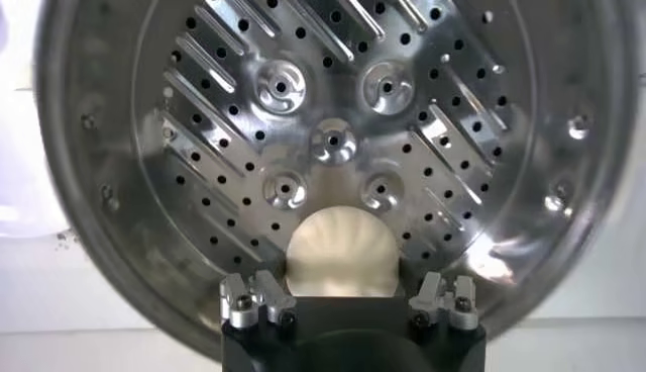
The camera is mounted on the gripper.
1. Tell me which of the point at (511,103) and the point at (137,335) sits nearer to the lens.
the point at (511,103)
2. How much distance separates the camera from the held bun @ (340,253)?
10.0 in
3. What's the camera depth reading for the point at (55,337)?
18.7 in
